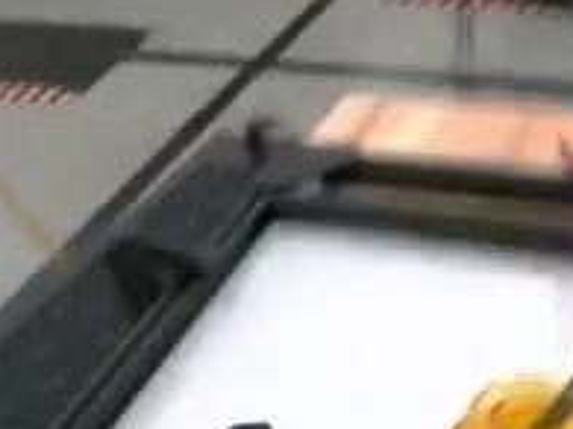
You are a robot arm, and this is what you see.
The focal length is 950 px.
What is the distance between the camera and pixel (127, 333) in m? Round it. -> 0.6
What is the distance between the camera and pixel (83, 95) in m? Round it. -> 3.1
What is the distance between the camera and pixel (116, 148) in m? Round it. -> 2.7
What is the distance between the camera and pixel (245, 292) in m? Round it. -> 0.6
